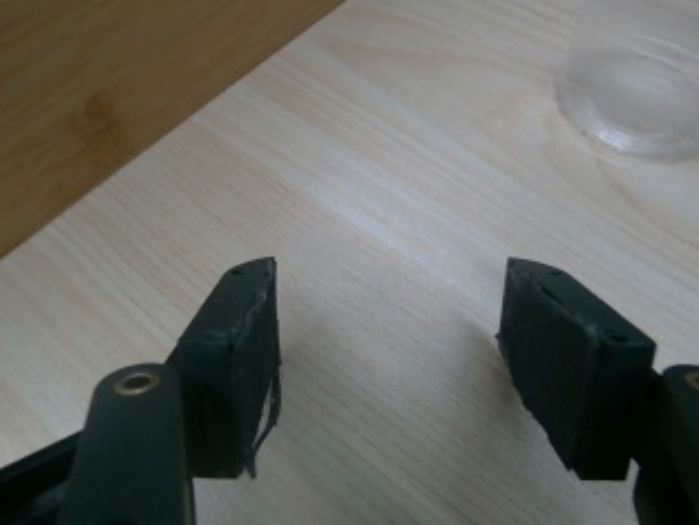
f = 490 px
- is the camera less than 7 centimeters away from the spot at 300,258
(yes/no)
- No
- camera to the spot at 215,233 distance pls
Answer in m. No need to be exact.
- Close to 0.13 meters.
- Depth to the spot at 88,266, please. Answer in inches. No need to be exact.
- Maybe 5 inches.
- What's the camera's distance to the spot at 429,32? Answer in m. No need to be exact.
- 0.17 meters.
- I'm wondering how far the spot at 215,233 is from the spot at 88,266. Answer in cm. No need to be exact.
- Around 3 centimeters.
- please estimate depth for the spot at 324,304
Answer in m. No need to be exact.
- It's about 0.12 meters away.
